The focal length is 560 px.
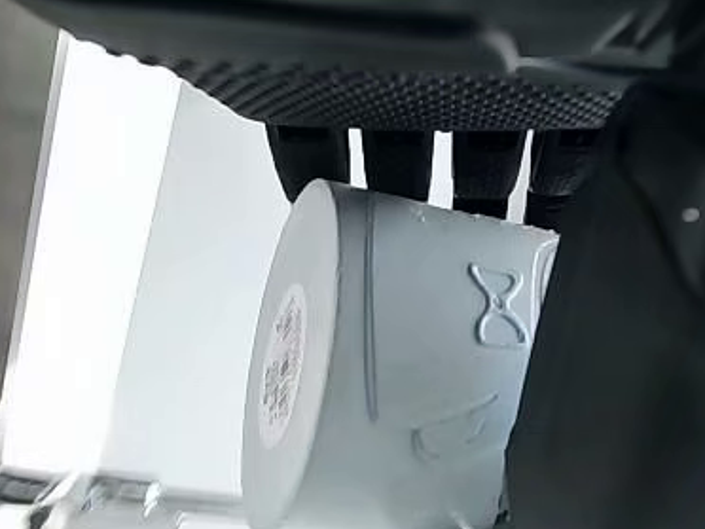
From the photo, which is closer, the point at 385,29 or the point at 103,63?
the point at 385,29

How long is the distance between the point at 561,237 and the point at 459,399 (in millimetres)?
41

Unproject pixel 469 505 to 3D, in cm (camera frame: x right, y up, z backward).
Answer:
(2.0, -4.0, -9.0)

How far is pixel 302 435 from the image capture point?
92 mm

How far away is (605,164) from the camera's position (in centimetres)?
5.0

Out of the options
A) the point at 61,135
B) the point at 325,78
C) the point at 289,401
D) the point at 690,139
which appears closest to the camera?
the point at 690,139

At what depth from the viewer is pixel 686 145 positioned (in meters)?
0.042

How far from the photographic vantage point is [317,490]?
0.089 m

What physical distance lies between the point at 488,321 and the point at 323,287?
2.9 centimetres

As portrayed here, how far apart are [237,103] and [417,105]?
0.025m

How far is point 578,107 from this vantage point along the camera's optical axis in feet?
0.248

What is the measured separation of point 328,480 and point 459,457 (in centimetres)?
2.1

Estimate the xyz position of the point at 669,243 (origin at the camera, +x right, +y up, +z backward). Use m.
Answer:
(0.026, 0.002, -0.043)

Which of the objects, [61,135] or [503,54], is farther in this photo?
[61,135]

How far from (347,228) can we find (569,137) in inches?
2.25

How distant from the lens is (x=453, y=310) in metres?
0.093

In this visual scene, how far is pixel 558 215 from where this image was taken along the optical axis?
124mm

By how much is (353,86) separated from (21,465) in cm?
57.8

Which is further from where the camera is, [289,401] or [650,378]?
[289,401]

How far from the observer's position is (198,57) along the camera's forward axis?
0.206 ft

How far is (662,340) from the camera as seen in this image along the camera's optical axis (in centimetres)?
4.4

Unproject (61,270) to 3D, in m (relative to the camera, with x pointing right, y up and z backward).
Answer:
(-0.266, -0.006, -0.572)

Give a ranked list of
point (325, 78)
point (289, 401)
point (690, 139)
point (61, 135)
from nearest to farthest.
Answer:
point (690, 139) → point (325, 78) → point (289, 401) → point (61, 135)
